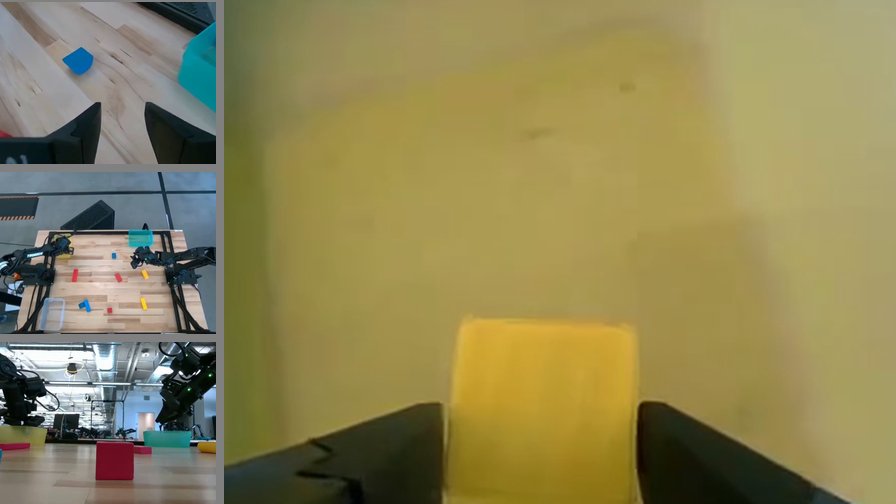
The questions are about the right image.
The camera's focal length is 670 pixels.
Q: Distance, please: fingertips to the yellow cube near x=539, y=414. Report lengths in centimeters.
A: 0.5
